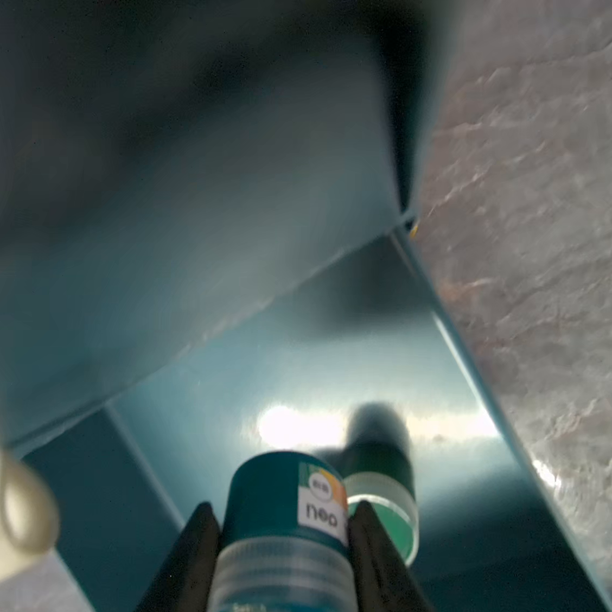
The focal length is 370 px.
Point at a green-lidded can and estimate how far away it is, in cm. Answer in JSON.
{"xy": [284, 602], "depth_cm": 6.3}
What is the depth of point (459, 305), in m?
0.212
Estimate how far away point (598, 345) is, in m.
0.192
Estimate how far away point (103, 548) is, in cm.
16.9
